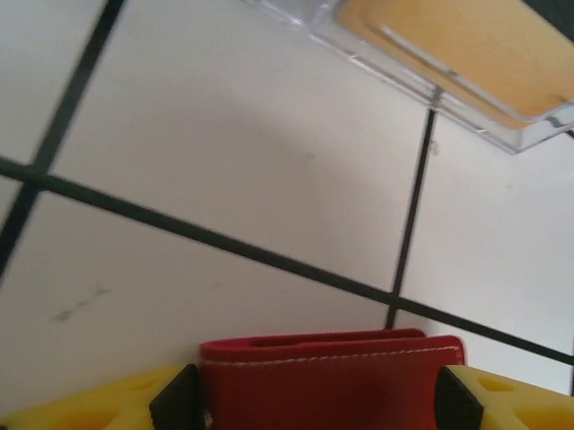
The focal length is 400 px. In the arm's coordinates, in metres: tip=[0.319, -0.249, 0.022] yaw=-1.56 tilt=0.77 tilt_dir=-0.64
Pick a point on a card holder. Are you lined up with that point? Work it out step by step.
Card holder: pixel (314, 377)
Going straight down, the gripper lands at: (314, 382)
Offset right in the image ~ 0.000 m
Offset up in the image ~ 0.001 m
Image right, in the arm's axes = (cos(yaw), sin(yaw)) = (cos(-1.56), sin(-1.56)) = (0.011, -1.000)
Image up, in the arm's axes = (-sin(yaw), cos(yaw)) = (1.000, 0.011)
Move = offset right * image right + offset up * image up = 0.000 * (0.011, -1.000) + 0.001 * (1.000, 0.011) = (0.001, 0.000) m
Target = tip + move = (0.319, -0.249) + (0.001, 0.000) = (0.320, -0.249) m
Distance to move = sqrt(0.001**2 + 0.000**2) = 0.001 m
Lined up (within 0.02 m)? 0.001 < 0.02, so yes
